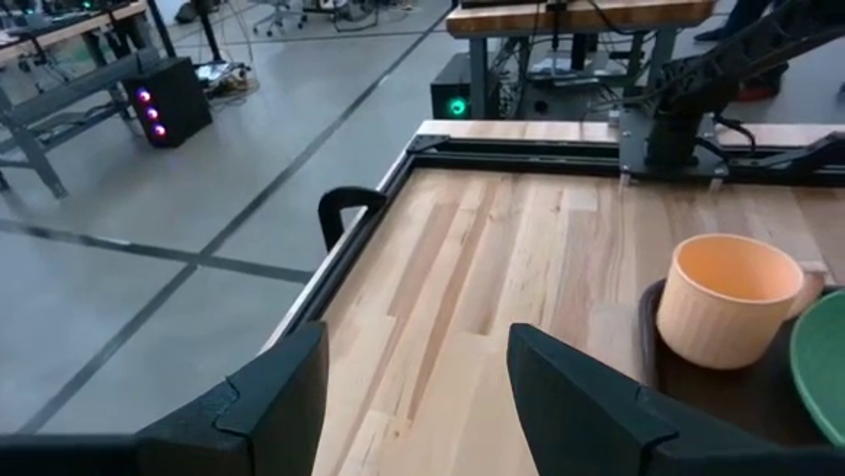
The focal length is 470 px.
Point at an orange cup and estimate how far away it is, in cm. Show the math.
Position in the image: (739, 286)
Endpoints: (715, 367), (758, 240)
Span in pixels = √((758 − 715)² + (367 − 240)²) = 134 px
Physical span ≈ 11.1 cm
Depth = focal length × physical span / span in pixels = 470 × 11.1 / 134 = 38.9 cm
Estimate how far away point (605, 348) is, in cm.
44.2
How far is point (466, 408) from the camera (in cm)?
41.7
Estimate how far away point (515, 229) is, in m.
0.605
